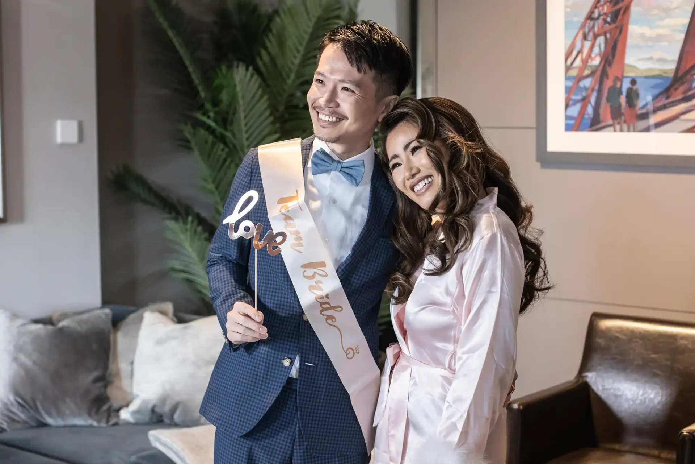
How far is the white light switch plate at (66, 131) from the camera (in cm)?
327.7
